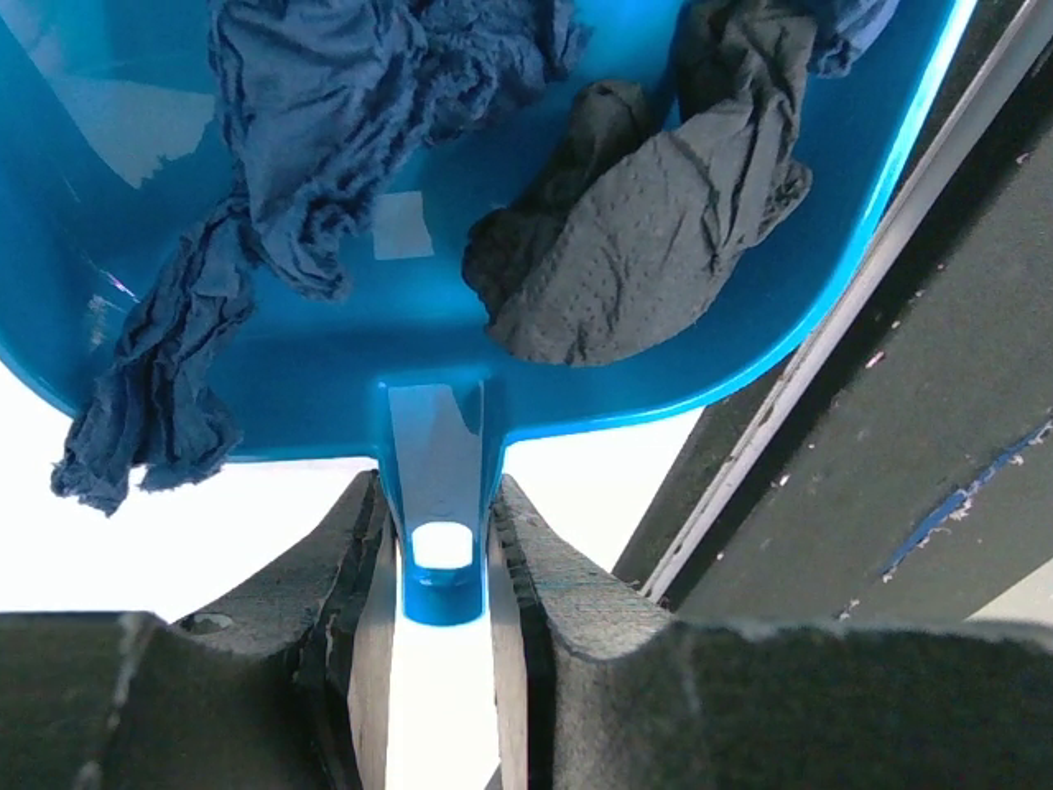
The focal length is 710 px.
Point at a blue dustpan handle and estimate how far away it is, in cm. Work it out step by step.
Location: (440, 460)
Edges: (390, 500), (489, 500)
Size in pixels = 489 - 390 = 99 px
Real size ≈ 1.7 cm
Distance from the camera = focal length * real size / size in pixels = 710 * 1.7 / 99 = 12.2 cm
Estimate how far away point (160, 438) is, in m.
0.102
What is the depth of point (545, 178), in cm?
10.1
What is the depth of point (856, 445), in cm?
18.6
